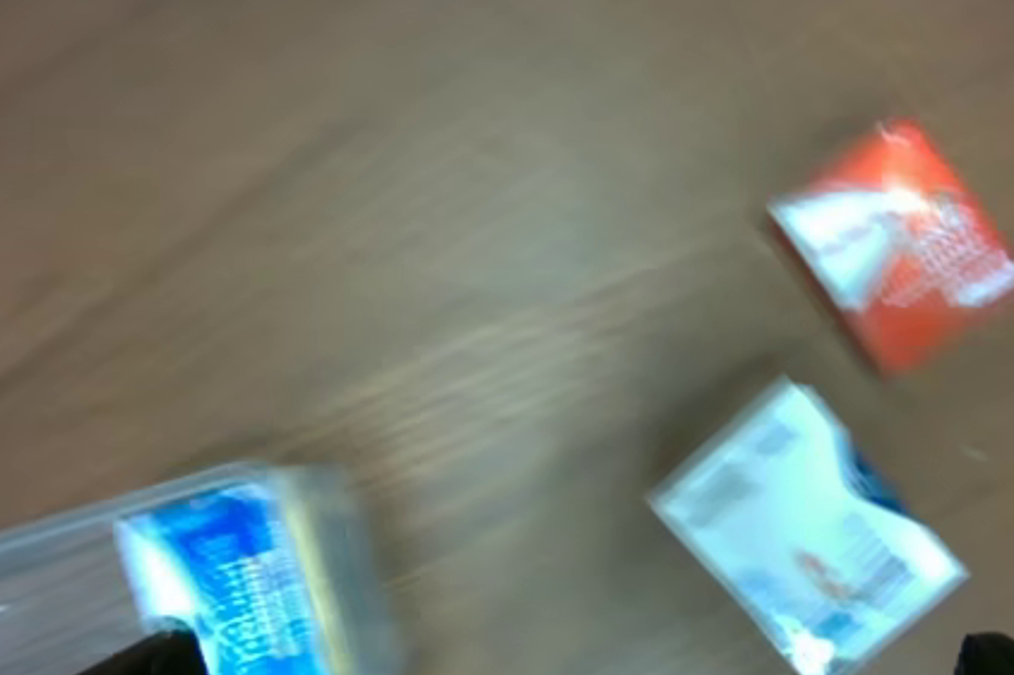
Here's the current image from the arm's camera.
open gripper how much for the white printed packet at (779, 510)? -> about 8 cm
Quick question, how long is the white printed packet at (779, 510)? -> about 11 cm
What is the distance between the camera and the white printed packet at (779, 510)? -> about 33 cm
